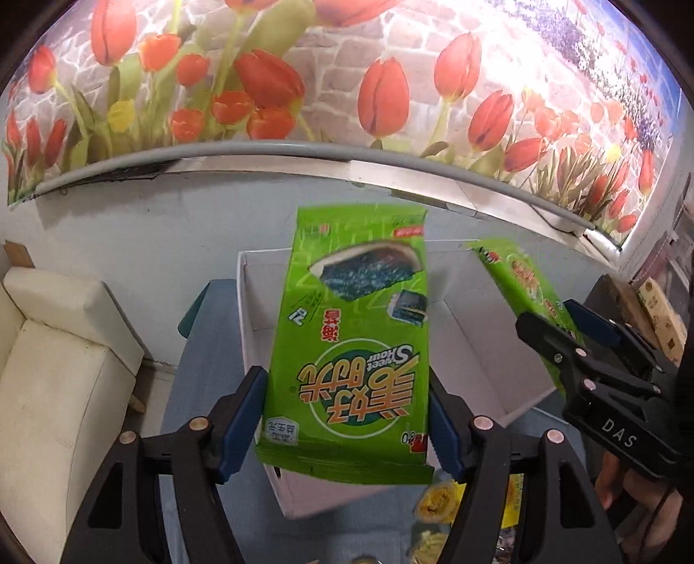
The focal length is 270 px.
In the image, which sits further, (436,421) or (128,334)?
(128,334)

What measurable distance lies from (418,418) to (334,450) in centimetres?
3.4

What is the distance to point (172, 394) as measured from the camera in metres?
0.236

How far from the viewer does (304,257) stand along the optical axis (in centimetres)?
13.6

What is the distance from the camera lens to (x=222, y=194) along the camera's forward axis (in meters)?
0.338

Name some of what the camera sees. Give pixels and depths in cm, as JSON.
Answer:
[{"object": "open white cardboard box", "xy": [473, 347], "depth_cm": 33.8}, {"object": "blue desk", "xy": [208, 373], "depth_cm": 26.0}, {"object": "flat green seaweed snack packet", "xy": [351, 347], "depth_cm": 10.8}]

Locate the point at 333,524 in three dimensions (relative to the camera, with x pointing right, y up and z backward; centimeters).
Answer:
(-0.8, -20.6, -18.0)

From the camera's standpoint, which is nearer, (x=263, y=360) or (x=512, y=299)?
(x=512, y=299)

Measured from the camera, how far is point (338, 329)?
113 mm

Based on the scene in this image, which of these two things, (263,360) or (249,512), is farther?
(263,360)

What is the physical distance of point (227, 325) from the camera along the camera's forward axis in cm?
30.7

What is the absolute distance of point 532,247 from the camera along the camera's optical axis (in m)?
0.394

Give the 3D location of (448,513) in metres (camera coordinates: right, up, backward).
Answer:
(0.108, -0.216, -0.190)

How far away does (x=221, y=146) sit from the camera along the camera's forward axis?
249mm

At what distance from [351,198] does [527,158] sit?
0.280m

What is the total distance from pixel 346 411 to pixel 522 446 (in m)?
0.066

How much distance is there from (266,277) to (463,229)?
30.7cm

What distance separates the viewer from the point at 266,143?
10.15 inches
